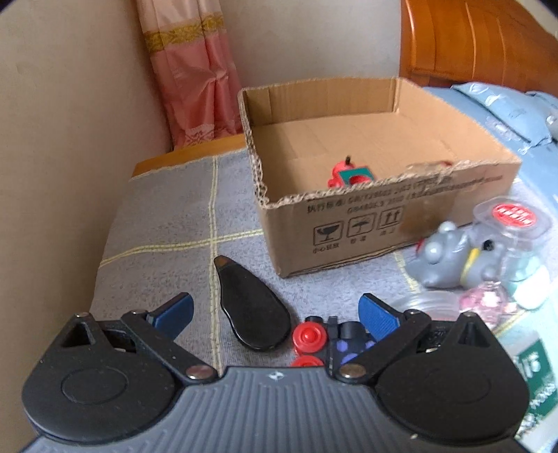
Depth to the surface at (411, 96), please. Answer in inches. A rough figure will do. About 12 inches.
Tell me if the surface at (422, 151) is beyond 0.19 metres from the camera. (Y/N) Y.
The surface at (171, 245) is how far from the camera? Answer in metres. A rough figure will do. Its depth is about 0.23 metres.
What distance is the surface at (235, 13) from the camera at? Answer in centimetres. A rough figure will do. Estimated at 69 centimetres.
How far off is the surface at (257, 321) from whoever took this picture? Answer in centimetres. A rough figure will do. Looks like 17 centimetres.
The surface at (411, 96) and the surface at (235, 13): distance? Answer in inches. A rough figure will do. It comes to 31 inches.
